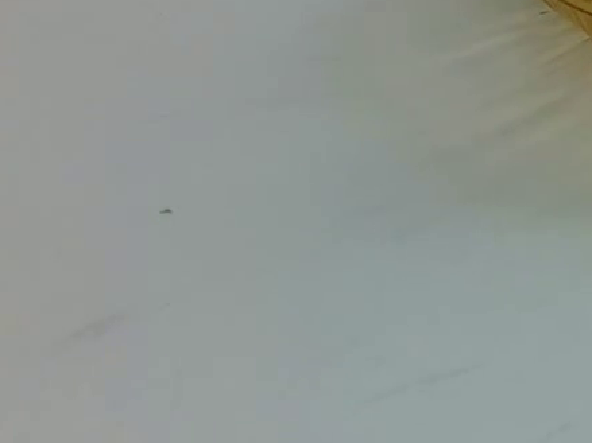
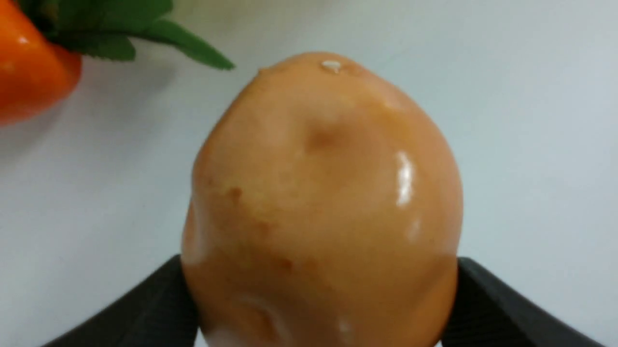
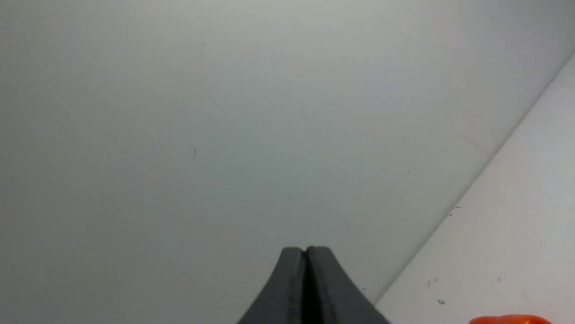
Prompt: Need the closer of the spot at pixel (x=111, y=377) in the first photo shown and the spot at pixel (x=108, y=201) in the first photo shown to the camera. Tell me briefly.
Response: That would be the spot at pixel (x=111, y=377) in the first photo shown.

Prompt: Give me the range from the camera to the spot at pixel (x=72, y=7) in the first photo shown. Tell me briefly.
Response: I'd estimate 51.8 cm.

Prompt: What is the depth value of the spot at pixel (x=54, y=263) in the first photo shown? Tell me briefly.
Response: Close to 39.0 cm.

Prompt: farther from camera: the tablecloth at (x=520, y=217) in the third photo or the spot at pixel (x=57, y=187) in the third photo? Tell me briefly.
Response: The spot at pixel (x=57, y=187) in the third photo.

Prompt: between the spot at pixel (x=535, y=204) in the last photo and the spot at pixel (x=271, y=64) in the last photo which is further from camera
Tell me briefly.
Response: My answer is the spot at pixel (x=271, y=64) in the last photo.

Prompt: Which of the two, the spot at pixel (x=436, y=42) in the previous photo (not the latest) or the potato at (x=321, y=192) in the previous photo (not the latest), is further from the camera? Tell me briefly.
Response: The spot at pixel (x=436, y=42) in the previous photo (not the latest) is further away.

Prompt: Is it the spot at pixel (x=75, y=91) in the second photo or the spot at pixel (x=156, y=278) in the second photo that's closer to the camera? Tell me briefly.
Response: Going with the spot at pixel (x=156, y=278) in the second photo.

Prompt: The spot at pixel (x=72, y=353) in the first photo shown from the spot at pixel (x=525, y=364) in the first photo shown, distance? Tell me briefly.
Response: Close to 13.0 cm.

